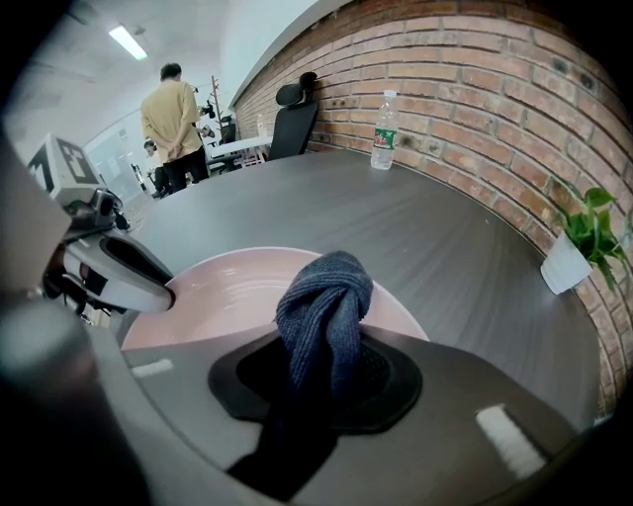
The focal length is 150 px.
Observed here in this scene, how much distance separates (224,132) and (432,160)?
3678 millimetres

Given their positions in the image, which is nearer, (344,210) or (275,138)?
(344,210)

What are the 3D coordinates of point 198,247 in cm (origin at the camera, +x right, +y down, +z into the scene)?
(-18.1, 0.1, 19.3)

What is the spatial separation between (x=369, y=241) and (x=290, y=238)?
0.106 metres

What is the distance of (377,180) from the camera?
1.133ft

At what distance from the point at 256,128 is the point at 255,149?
1.030 m

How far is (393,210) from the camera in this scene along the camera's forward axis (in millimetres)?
244

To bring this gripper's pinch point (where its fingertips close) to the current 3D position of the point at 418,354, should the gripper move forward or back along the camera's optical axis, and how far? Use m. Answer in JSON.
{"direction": "back", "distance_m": 0.053}

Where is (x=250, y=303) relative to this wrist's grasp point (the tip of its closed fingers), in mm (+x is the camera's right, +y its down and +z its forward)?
(-55, 0, 23)

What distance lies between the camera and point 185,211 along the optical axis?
276 mm

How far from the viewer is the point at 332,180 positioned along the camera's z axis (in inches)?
13.38

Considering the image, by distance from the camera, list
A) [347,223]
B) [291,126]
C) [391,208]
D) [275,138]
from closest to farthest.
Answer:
[347,223], [391,208], [291,126], [275,138]

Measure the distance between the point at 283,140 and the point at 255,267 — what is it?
0.894m

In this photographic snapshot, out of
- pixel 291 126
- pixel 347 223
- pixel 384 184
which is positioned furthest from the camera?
pixel 291 126

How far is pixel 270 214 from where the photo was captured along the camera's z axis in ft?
0.794

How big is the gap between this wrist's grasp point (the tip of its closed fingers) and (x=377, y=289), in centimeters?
6.1

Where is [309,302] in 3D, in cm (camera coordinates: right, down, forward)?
(-0.5, 3.2, 8.3)

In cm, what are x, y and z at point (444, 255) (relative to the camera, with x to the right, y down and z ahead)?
(17.7, 1.2, 17.0)

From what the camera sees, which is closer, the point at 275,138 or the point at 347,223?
the point at 347,223

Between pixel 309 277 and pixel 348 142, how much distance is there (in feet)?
2.424

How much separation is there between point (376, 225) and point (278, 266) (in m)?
0.156

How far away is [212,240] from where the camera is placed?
20.3cm

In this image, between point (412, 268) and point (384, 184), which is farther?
point (384, 184)

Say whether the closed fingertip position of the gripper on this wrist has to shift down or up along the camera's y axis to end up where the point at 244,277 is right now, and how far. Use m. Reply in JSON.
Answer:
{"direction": "up", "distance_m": 0.024}

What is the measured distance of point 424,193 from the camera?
302 millimetres

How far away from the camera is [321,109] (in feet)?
2.062

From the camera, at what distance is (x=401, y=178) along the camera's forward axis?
362 millimetres
